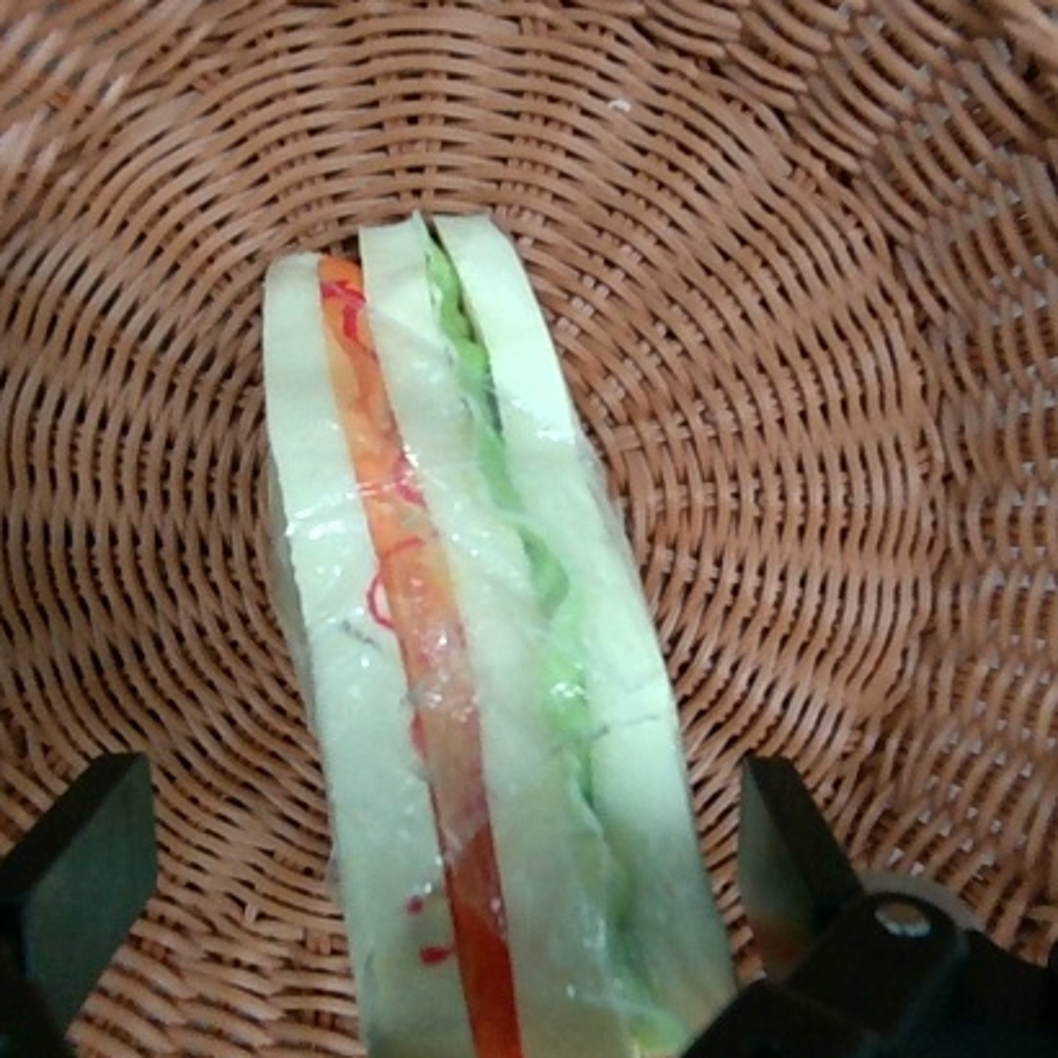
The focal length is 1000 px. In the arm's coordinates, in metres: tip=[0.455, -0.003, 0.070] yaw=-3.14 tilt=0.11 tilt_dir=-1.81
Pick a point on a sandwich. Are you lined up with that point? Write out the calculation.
Sandwich: at (473, 700)
Where the gripper would land: (453, 775)
Offset right in the picture ≈ 0.004 m
Offset up in the picture ≈ 0.021 m
Picture right, in the arm's axes = (cos(yaw), sin(yaw)) = (cos(-3.14), sin(-3.14)) = (-1.000, -0.002)
Picture up, in the arm's axes = (-sin(yaw), cos(yaw)) = (0.002, -1.000)
Move = offset right * picture right + offset up * picture up = 0.004 * (-1.000, -0.002) + 0.021 * (0.002, -1.000) = (-0.004, -0.021) m
Target = tip + move = (0.455, -0.003) + (-0.004, -0.021) = (0.451, -0.024) m
Length of the move = sqrt((-0.004)^2 + (-0.021)^2) = 0.021 m
Lined up (within 0.02 m)? 0.021 >= 0.02, so no
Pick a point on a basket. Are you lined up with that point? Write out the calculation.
Basket: at (935, 341)
Where the gripper would land: (453, 775)
Offset right in the picture ≈ 0.102 m
Offset up in the picture ≈ 0.072 m
Picture right, in the arm's axes = (cos(yaw), sin(yaw)) = (cos(-3.14), sin(-3.14)) = (-1.000, -0.002)
Picture up, in the arm's axes = (-sin(yaw), cos(yaw)) = (0.002, -1.000)
Move = offset right * picture right + offset up * picture up = 0.102 * (-1.000, -0.002) + 0.072 * (0.002, -1.000) = (-0.102, -0.072) m
Target = tip + move = (0.455, -0.003) + (-0.102, -0.072) = (0.353, -0.075) m
Length of the move = sqrt((-0.102)^2 + (-0.072)^2) = 0.125 m
Lined up (within 0.02 m)? 0.125 >= 0.02, so no
